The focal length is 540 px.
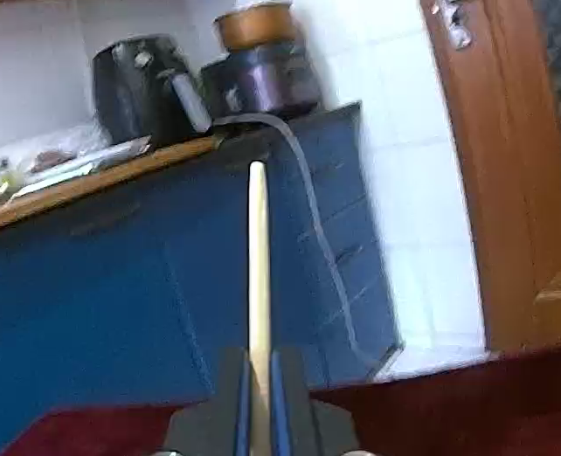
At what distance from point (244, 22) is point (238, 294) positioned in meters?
0.733

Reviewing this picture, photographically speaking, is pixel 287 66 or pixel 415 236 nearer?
pixel 287 66

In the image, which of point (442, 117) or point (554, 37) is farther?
point (442, 117)

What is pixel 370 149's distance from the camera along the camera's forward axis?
1.519 meters

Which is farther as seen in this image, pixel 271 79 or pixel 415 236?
pixel 415 236

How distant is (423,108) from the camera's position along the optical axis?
138.6 cm

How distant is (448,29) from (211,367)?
0.937 meters

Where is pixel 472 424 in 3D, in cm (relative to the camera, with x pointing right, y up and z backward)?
(13.8, -13.9, -34.7)

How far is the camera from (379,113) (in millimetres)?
1464

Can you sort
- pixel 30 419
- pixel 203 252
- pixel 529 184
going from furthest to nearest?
pixel 529 184
pixel 203 252
pixel 30 419

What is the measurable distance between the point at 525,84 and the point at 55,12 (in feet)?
4.072

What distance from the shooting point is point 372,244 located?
156.0cm

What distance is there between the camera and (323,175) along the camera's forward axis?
1381mm

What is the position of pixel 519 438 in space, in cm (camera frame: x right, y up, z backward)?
(16.2, -14.1, -31.6)

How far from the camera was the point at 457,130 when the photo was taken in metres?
1.273

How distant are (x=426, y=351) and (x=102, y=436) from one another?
134.8cm

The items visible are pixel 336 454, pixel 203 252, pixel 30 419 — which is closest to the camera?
pixel 336 454

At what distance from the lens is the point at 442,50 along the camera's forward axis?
1226 millimetres

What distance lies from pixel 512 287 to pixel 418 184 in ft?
1.283

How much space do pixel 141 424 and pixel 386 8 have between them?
4.086ft

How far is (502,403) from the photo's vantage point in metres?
0.360

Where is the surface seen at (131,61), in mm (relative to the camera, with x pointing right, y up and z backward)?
(-338, 381, -1150)

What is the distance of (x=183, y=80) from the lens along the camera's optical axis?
1.175 m
